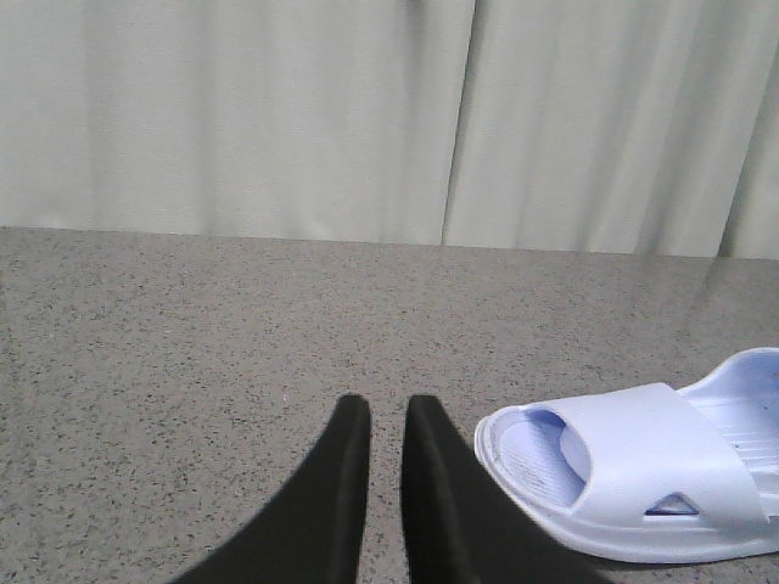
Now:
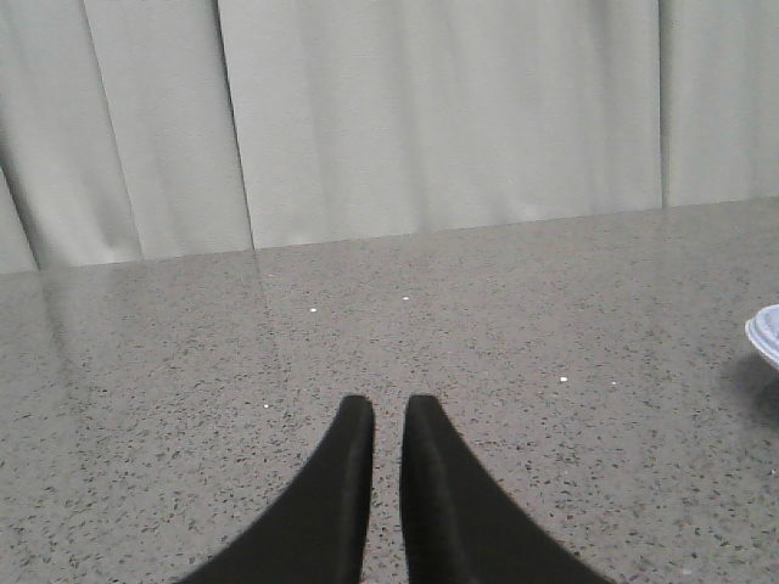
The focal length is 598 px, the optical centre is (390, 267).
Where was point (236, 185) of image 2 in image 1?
out of view
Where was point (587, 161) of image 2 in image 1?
[381, 190]
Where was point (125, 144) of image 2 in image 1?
out of view
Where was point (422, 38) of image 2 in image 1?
[231, 30]
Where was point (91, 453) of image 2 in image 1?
out of view
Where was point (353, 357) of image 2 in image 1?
[87, 410]
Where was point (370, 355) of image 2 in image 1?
[108, 410]
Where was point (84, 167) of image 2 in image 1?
out of view
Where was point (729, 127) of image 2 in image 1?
[506, 183]
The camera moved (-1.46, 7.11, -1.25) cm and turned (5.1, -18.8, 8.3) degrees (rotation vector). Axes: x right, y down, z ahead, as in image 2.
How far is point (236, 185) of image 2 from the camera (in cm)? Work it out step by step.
Match in image 1: out of view, so can't triangulate
Depth by eye ~ 60.7 cm
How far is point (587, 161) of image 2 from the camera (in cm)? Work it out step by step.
Match in image 1: (381, 190)
Lens distortion: small
Corrected for the turn = (381, 190) rotated by (-5.1, 18.8, -8.3) degrees = (574, 229)
Parallax in y = 229 - 161 = 68 px
Pixels from centre = 229 - 267 = -38 px
Depth = (focal length * move down - pixels from centre * move ahead) / parallax = (598 * 7.11 - (-38) * (-1.25)) / 68 = (4251.78 - 47.5) / 68 = 4204.28 / 68 = 61.8 cm
